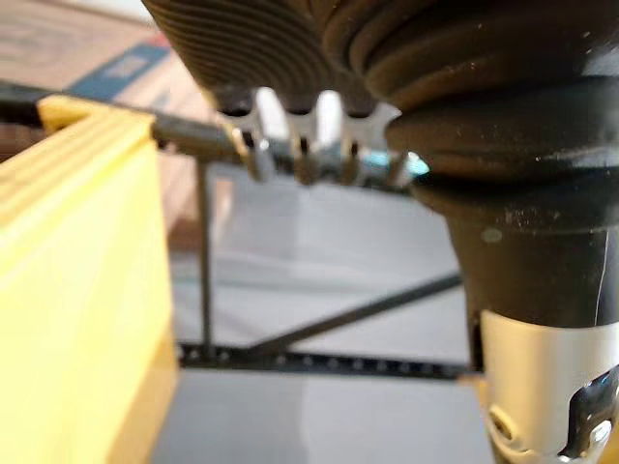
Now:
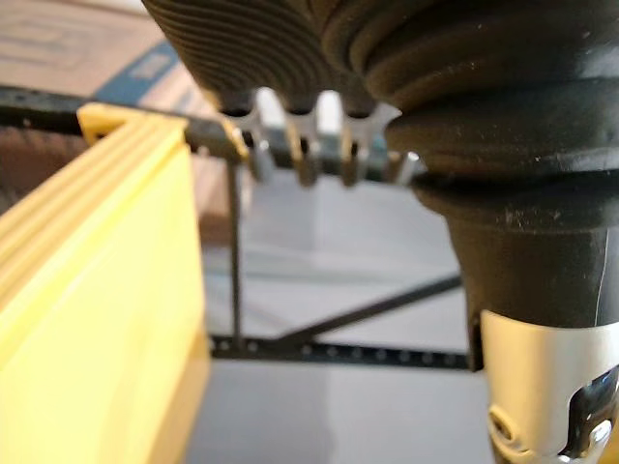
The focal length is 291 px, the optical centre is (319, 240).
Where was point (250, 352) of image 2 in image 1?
[221, 361]
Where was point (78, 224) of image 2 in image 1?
[19, 212]
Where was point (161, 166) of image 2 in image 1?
[122, 160]
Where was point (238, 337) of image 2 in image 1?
[208, 346]
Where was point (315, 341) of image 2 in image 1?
[290, 350]
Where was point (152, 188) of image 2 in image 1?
[110, 181]
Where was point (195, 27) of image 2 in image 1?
on the gripper
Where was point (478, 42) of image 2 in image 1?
on the gripper
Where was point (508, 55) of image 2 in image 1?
on the gripper
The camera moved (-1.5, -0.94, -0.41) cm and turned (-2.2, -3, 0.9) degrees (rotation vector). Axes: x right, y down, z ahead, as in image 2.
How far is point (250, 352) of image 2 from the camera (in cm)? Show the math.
In image 1: (221, 361)
Lens distortion: small
Corrected for the turn = (221, 361) rotated by (2.2, 3, -0.9) degrees = (241, 348)
Disparity in x = 241 - 250 = -9 px, too small to triangulate
Depth ≈ 58.0 cm
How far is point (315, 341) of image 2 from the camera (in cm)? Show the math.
In image 1: (290, 350)
Lens distortion: small
Corrected for the turn = (290, 350) rotated by (2.2, 3, -0.9) degrees = (307, 337)
Disparity in x = 307 - 315 = -8 px, too small to triangulate
Depth ≈ 63.0 cm
